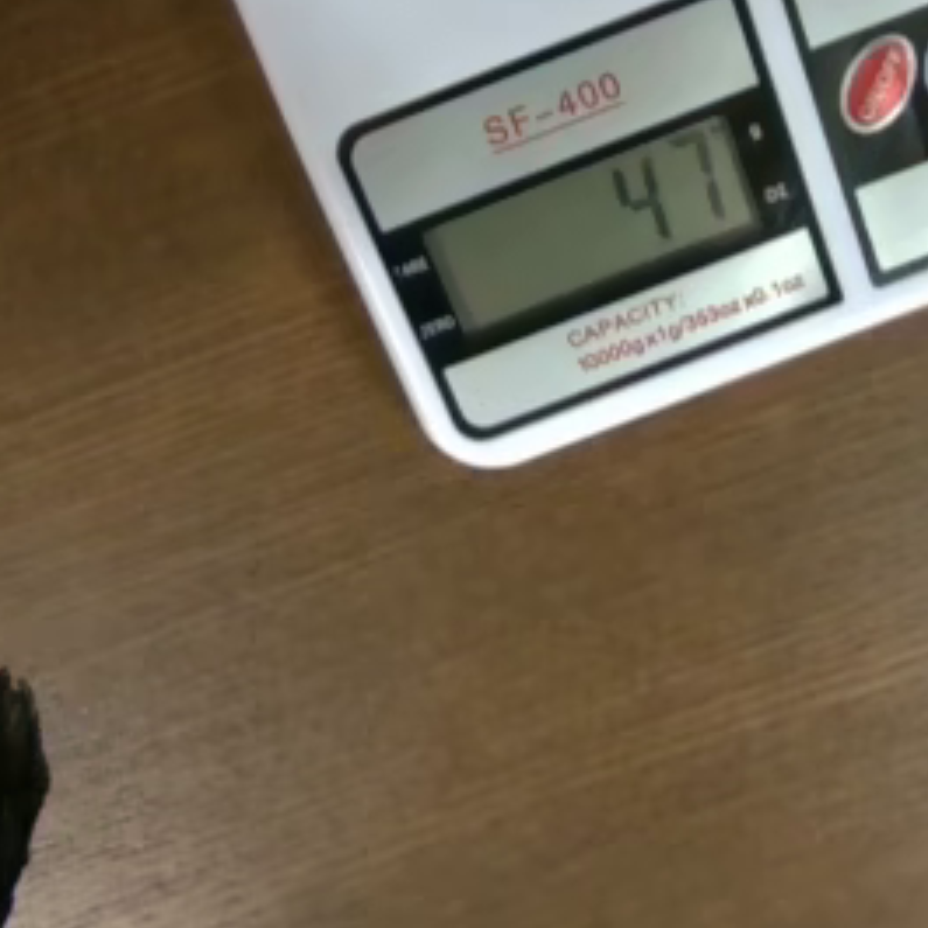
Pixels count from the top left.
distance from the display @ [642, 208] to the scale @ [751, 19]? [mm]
Best guess: 34 millimeters.
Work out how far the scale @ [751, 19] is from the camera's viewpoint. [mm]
178 millimeters from the camera.
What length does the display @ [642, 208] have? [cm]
It's 5 centimeters long.
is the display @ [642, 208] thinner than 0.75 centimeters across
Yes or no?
no
